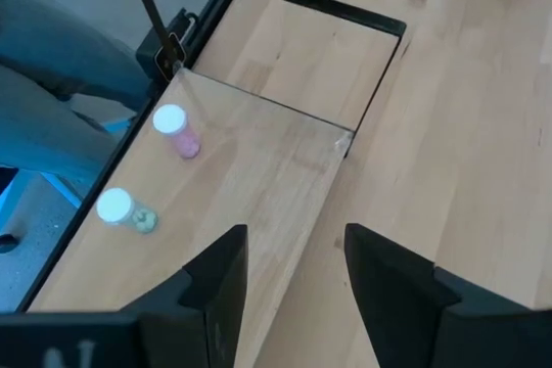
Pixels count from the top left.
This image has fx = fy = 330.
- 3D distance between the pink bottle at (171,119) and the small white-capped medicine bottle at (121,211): 3.2 in
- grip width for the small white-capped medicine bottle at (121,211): 0.8 in
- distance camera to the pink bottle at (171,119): 10.5 in
